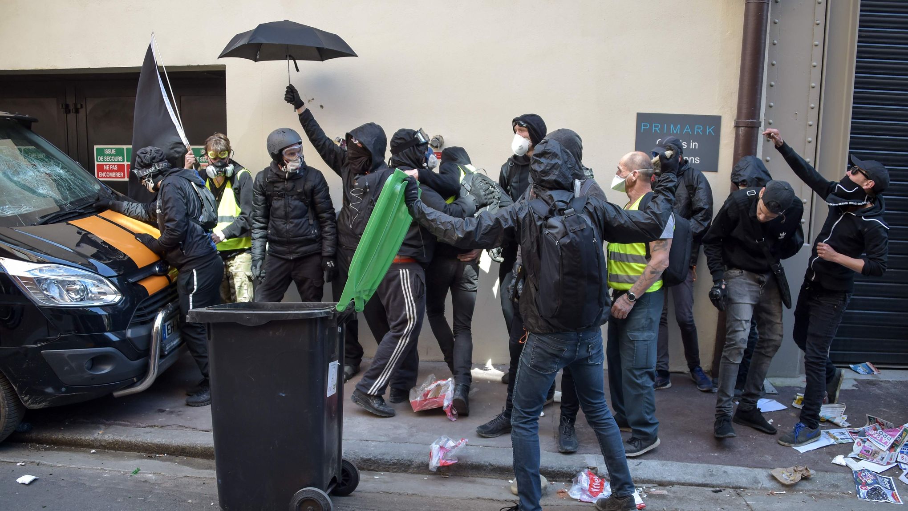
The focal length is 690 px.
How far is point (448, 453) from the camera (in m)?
4.332
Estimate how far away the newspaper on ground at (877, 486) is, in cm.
424.2
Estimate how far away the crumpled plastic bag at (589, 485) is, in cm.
410.5
